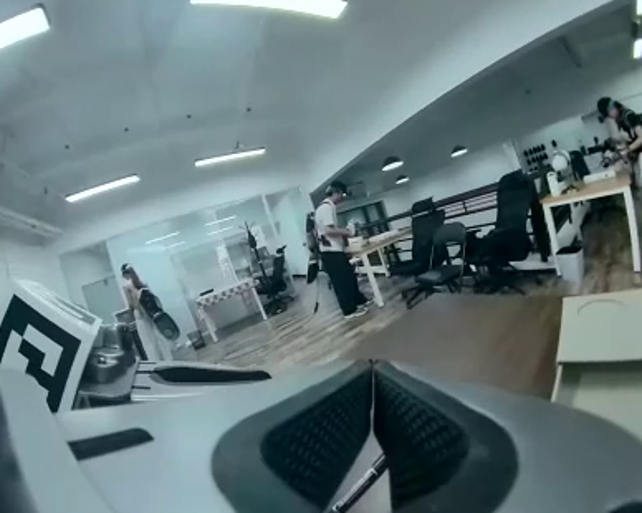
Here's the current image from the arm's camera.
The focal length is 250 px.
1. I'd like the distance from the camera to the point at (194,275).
Roughly 489.0 cm from the viewpoint.
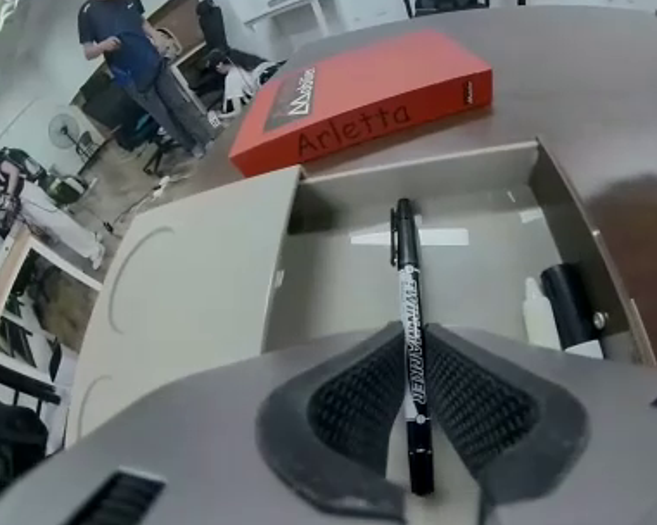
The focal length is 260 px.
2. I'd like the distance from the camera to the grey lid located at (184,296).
Roughly 14.5 cm from the viewpoint.
